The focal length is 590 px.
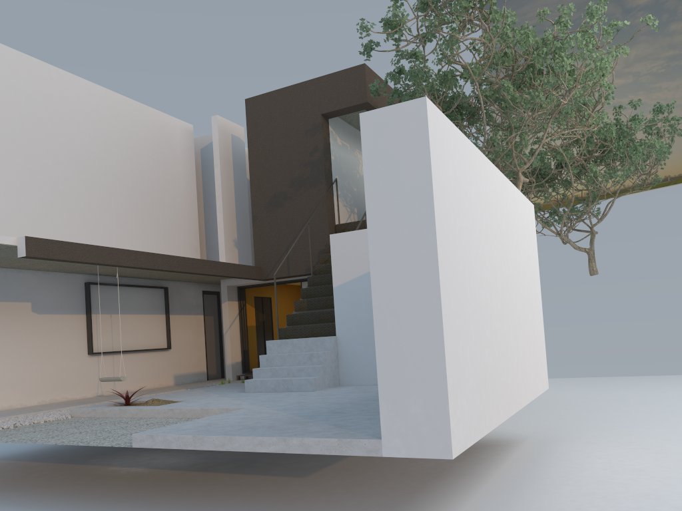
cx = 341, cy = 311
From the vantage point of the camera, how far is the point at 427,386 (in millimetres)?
3823

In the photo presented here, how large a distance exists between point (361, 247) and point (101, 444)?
458cm

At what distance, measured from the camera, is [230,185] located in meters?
13.1

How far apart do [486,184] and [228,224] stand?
8.58 meters

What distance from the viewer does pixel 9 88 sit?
9.45 metres

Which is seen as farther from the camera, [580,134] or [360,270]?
[580,134]

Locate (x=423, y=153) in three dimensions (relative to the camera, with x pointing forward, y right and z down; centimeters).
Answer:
(385, 54, -103)

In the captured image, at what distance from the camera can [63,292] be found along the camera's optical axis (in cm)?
1004

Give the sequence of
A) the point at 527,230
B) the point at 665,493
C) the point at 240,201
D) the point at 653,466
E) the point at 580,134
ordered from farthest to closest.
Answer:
the point at 580,134, the point at 240,201, the point at 527,230, the point at 653,466, the point at 665,493

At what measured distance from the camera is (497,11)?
7.68 meters

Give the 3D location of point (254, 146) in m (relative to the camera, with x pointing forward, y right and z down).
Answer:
(12.01, -1.78, -3.37)

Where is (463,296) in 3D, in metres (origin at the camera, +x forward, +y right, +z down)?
(4.27, 0.89, -0.11)

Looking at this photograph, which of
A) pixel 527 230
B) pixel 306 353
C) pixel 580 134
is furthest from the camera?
pixel 580 134

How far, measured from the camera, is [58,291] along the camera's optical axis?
32.7ft

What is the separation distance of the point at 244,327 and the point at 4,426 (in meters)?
6.44

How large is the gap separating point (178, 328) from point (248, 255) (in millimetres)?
2363

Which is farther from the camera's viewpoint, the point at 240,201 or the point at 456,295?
the point at 240,201

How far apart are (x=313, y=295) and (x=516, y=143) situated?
4.27 m

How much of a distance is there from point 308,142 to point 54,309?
550cm

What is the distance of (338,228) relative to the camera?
11.4 m

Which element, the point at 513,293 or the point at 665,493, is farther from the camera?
the point at 513,293

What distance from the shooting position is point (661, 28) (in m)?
18.4

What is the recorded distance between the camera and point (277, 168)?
1174cm
